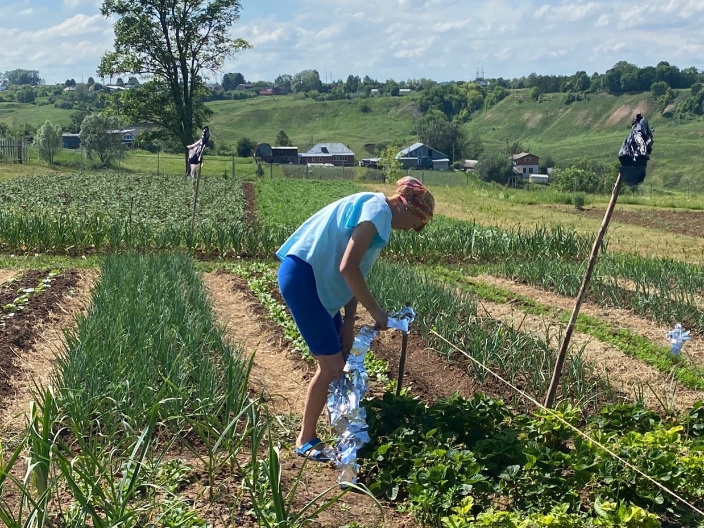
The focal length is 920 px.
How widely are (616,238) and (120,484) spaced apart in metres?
20.0

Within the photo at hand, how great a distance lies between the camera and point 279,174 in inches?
2048

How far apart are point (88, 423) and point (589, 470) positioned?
2.65 meters

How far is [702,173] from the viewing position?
217ft

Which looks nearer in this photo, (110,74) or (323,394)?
(323,394)

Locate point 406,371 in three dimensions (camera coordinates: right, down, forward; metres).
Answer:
(0.45, 0.88, 7.41)

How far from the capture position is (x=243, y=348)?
826cm

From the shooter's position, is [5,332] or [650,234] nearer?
[5,332]

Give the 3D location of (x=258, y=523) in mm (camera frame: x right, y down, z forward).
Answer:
(-400, 1126, 3977)

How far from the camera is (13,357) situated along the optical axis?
821 centimetres

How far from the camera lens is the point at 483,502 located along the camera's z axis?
4414 millimetres

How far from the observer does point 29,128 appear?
257 ft

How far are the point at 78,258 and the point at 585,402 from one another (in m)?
12.7

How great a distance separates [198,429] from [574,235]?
1439cm

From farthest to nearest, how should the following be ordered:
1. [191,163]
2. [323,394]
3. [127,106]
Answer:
[127,106], [191,163], [323,394]

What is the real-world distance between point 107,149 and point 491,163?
2327 cm

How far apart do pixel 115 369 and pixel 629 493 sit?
3119 mm

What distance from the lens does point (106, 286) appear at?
400 inches

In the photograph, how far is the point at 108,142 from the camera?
5792 centimetres

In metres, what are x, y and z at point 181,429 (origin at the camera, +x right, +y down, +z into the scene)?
(-0.88, 0.88, 4.91)

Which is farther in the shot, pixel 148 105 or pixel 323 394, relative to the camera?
pixel 148 105

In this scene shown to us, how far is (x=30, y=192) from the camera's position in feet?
101

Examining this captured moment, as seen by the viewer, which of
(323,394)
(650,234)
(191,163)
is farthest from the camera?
(650,234)
